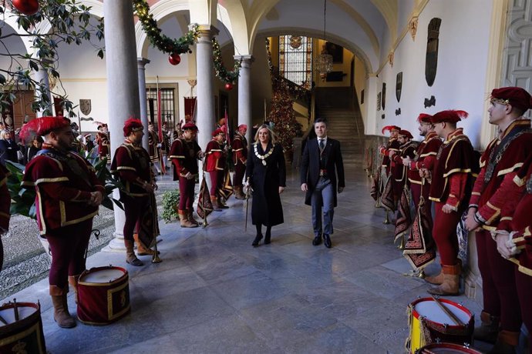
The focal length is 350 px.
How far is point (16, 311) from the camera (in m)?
2.281
